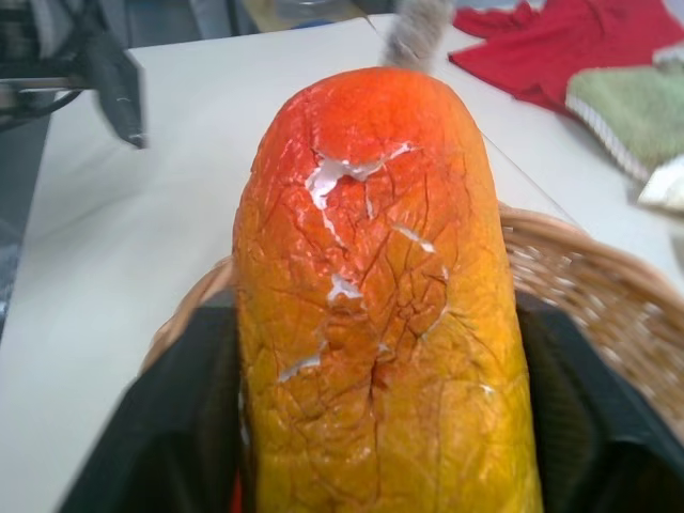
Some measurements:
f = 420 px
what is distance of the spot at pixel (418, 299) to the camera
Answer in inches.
Somewhere near 2.5 in.
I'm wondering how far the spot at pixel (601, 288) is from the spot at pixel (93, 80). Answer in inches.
I'd say 9.1 in.
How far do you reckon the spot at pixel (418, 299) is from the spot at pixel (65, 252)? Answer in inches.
Straight line: 11.8 in.
